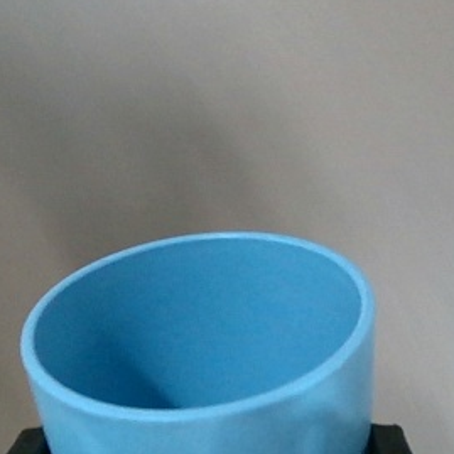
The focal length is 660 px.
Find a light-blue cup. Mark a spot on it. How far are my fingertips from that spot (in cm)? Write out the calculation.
Where the fingertips would meet: pixel (214, 453), depth ≈ 16.4 cm
Light-blue cup: pixel (198, 365), depth ≈ 17.5 cm
Forward = object depth - fingertip depth = 17.5 - 16.4 = 1.1 cm
Right of the fingertips ≈ -0.5 cm
Down from the fingertips ≈ -2.0 cm
Straight-line distance = sqrt(forward^2 + right^2 + down^2) = sqrt(1.1^2 + (-0.5)^2 + (-2.0)^2) = 2.3 cm
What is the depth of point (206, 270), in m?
0.171
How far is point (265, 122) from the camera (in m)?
0.321
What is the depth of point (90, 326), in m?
0.157
